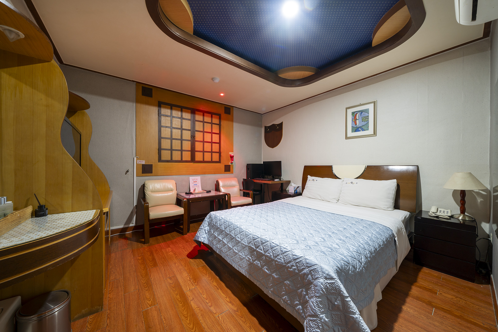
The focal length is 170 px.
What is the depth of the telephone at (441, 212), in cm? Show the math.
Edge pixels: (429, 210), (450, 214)
True size parallel to the image plane: about 24.0 cm
Size in the image = sqrt((450 - 429)^2 + (214 - 210)^2) = 21 px
Depth = focal length * true size / size in the image = 170 * 24.0 / 21 = 194.3 cm
